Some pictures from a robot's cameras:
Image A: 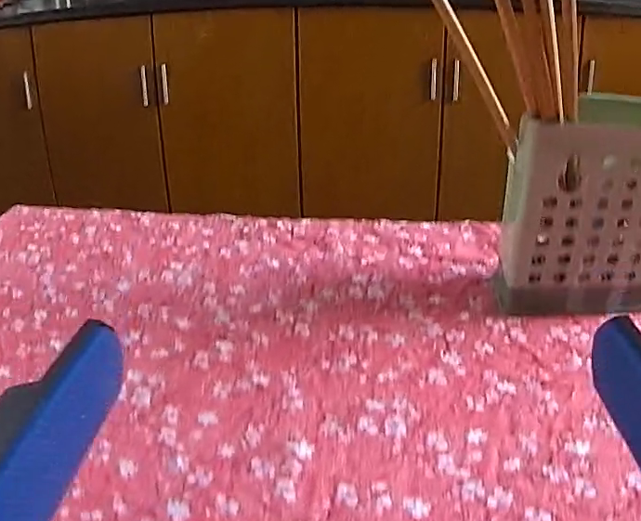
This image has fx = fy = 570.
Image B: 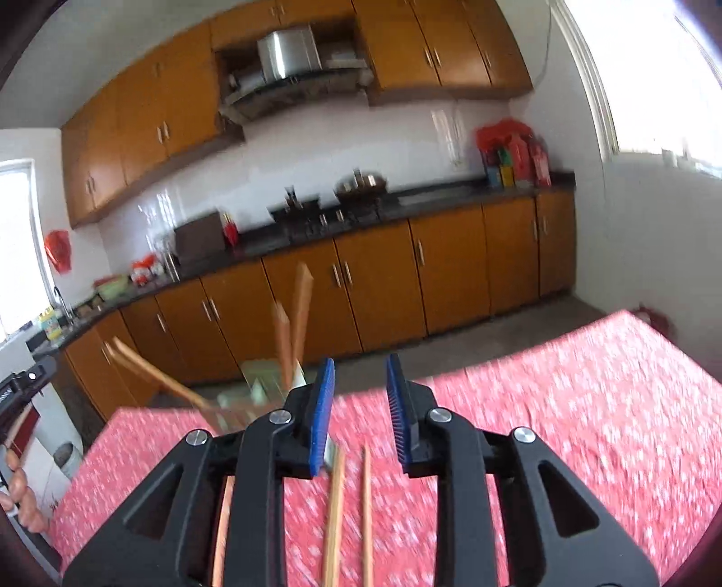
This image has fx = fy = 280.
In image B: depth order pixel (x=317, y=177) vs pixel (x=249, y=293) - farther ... pixel (x=317, y=177)
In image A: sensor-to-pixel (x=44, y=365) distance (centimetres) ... 34.6
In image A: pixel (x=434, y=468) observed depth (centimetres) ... 28.1
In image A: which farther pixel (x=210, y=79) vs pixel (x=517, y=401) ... pixel (x=210, y=79)
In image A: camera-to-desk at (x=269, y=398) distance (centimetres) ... 32.9
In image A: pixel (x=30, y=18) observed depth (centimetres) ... 136.2
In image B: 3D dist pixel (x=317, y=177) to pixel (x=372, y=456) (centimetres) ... 178.5
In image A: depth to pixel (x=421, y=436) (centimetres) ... 30.1
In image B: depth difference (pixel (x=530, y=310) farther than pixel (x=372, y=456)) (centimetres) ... 131.0
